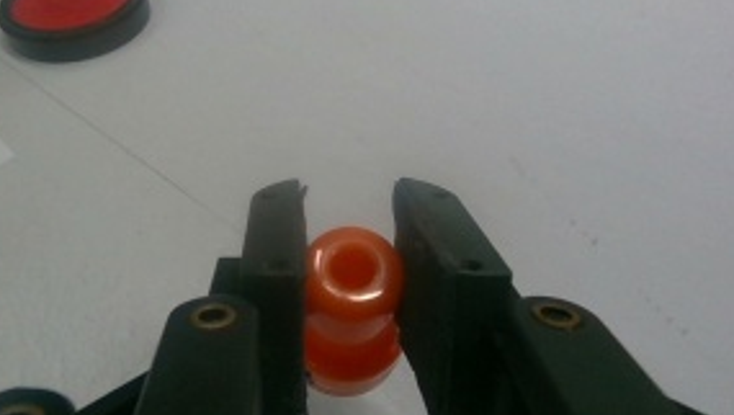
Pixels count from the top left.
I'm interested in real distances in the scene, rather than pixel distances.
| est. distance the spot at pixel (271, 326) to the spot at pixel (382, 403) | 9 centimetres |
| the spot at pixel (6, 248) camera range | 17 centimetres |
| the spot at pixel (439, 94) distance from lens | 23 centimetres |
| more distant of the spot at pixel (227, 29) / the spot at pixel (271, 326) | the spot at pixel (227, 29) |
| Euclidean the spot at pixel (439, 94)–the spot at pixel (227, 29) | 10 centimetres |
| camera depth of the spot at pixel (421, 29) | 26 centimetres |
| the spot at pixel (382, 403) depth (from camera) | 15 centimetres |
